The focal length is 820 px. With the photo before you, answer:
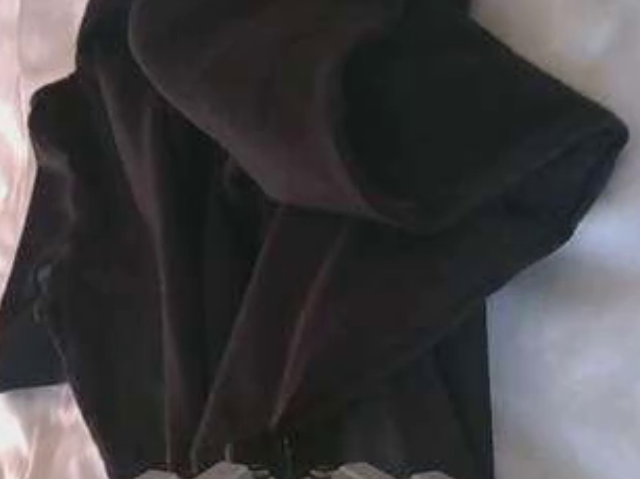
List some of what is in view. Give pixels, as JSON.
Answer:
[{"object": "black fabric", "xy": [290, 159]}]

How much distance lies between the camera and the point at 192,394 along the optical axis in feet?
1.02

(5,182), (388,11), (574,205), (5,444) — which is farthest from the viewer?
(5,182)

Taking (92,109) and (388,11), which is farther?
(92,109)

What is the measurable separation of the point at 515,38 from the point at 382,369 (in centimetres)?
11.9

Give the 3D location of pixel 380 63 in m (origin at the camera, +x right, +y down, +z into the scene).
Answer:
(0.018, -0.055, 0.259)

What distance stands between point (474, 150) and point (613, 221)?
0.134ft

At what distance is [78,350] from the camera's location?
0.44m

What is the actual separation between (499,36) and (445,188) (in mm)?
80

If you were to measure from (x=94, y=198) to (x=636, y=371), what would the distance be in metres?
0.37

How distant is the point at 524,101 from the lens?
229 mm

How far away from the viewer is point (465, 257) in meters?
0.23

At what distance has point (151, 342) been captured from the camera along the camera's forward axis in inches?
15.53

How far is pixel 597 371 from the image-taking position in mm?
217

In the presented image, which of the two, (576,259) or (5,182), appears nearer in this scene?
(576,259)

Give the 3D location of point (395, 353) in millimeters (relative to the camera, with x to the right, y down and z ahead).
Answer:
(21, 32, 232)

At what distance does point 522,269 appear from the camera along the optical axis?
0.739ft

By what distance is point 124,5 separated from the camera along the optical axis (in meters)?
0.51
